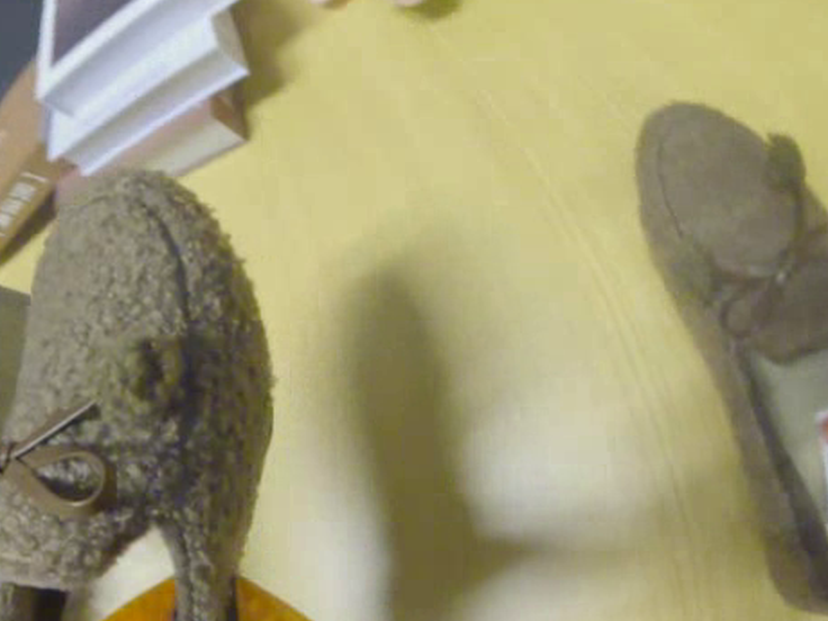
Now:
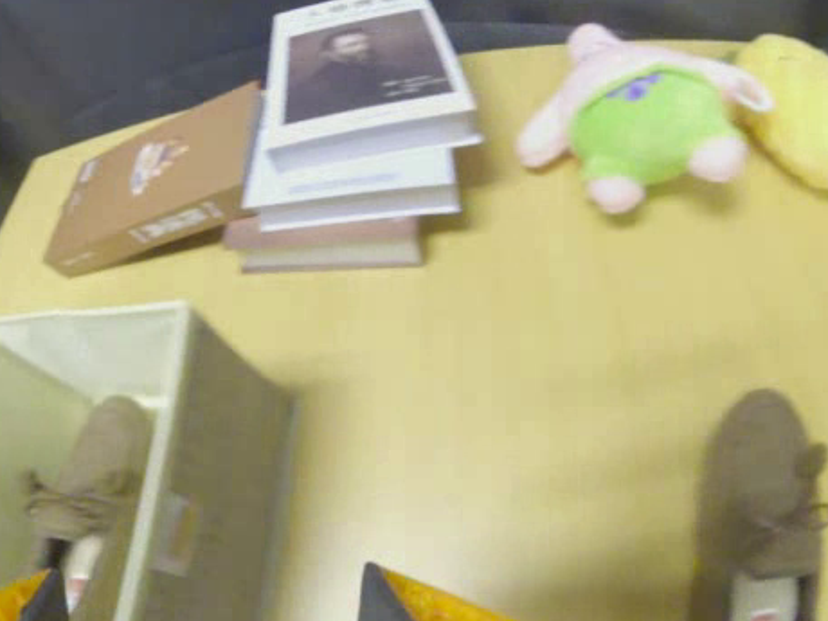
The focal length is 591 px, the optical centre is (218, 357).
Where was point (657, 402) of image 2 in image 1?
[559, 174]
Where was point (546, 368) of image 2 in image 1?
[410, 187]
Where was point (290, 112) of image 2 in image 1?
[57, 53]
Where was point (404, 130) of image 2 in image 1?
[157, 18]
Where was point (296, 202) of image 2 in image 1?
[93, 133]
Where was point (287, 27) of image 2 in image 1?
out of view
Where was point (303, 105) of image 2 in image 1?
[66, 41]
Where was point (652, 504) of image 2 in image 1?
[607, 294]
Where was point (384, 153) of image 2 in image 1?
[155, 49]
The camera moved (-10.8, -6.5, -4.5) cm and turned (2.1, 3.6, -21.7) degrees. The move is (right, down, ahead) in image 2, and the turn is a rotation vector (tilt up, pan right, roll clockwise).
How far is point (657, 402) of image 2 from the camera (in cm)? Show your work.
Match in image 1: (559, 174)
Lens distortion: too large to triangulate
Depth: about 31.9 cm
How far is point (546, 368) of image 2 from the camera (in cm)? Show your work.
Match in image 1: (410, 187)
Lens distortion: too large to triangulate
Depth: about 37.3 cm
